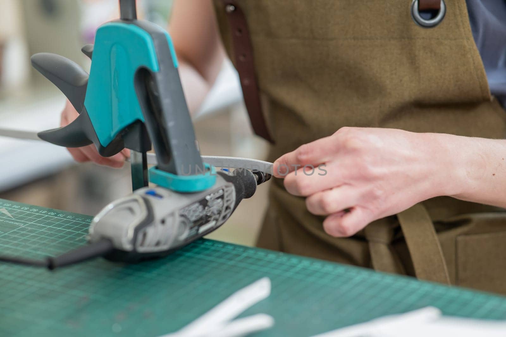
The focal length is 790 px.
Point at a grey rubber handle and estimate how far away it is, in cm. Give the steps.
Location: (64, 76)
Edge pixels: (39, 53), (84, 96)
Size in the image = sqrt((84 - 39)^2 + (96 - 53)^2) = 62 px
Real size ≈ 5.3 cm
Distance from the camera = focal length * real size / size in the image = 790 * 5.3 / 62 = 67.5 cm
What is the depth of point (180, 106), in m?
0.59
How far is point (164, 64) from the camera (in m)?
0.58
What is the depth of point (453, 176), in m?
0.65
